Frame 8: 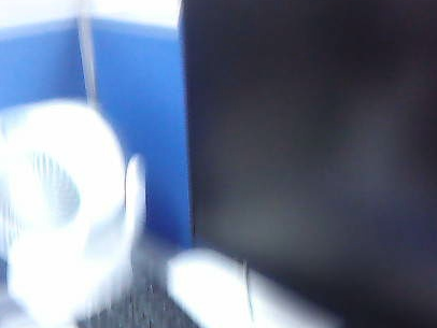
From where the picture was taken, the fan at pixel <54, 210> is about 709 mm away.
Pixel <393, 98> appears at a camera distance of 390 mm.
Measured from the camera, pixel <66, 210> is 708 mm away.
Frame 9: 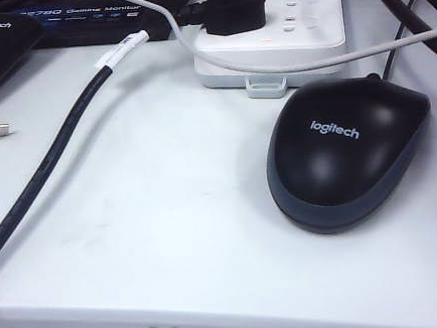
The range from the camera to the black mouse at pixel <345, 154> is 188 mm.
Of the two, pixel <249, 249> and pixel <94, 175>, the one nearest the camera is pixel <249, 249>.
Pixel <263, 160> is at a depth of 233 mm.
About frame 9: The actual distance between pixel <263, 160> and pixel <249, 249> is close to 58 mm.
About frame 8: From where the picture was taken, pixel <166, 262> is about 869 mm away.
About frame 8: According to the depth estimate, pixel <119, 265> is 813 mm from the camera.
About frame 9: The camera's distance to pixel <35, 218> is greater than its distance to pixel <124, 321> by 38 mm.
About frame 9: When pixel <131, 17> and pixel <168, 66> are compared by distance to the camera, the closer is pixel <168, 66>.
